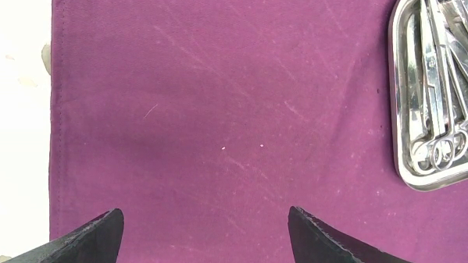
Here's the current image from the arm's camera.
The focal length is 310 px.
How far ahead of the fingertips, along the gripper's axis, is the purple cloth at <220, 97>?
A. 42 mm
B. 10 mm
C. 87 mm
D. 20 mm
C. 87 mm

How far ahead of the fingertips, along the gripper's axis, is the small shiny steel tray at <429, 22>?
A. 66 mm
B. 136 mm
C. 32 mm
B. 136 mm

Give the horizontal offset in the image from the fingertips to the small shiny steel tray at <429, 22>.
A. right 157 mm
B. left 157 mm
A. right 157 mm

